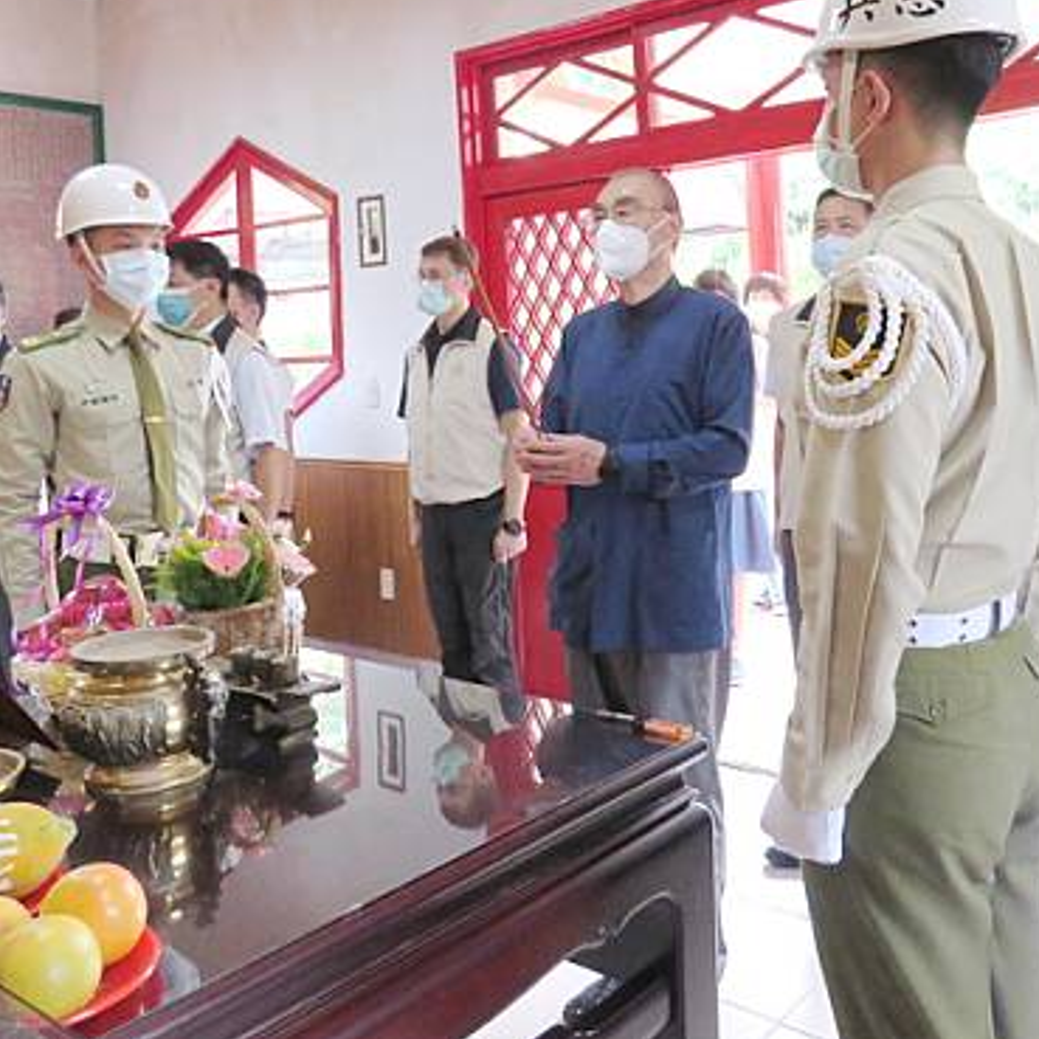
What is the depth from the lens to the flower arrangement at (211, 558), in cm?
131.3
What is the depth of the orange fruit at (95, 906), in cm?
78.0
